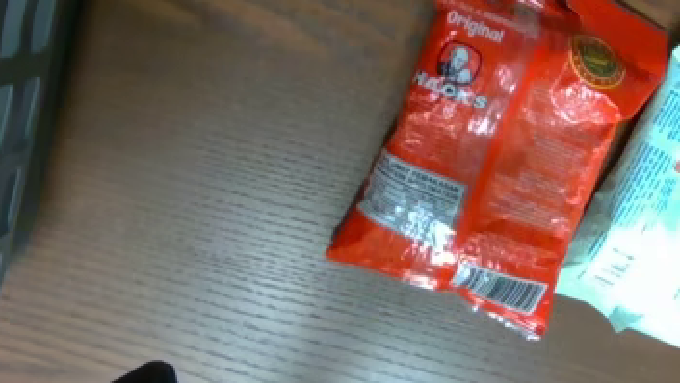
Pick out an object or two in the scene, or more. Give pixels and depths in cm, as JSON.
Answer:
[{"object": "red snack packet", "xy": [497, 120], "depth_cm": 25.7}, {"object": "wooden worktop", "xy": [210, 370], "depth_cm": 33.4}]

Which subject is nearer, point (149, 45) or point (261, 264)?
point (149, 45)

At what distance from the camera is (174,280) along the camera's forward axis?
323 millimetres

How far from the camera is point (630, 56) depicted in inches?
10.13

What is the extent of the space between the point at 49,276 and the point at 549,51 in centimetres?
25.8

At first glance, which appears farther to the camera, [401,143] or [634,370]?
[634,370]

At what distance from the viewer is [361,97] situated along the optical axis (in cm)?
29.3

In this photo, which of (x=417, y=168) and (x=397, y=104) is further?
(x=397, y=104)

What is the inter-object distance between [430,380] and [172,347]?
0.432ft

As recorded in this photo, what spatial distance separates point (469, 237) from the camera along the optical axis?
270 mm

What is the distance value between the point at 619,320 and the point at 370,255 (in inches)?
5.07

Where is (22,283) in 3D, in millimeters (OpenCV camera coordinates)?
(-150, 44, 330)

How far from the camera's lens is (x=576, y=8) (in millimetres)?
258

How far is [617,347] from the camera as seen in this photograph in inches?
12.31

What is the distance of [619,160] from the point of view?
0.896 feet

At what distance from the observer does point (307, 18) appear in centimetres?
28.6

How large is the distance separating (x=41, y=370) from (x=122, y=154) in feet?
0.396

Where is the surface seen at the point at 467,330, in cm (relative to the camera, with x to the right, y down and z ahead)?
(6.6, 7.1, 31.7)
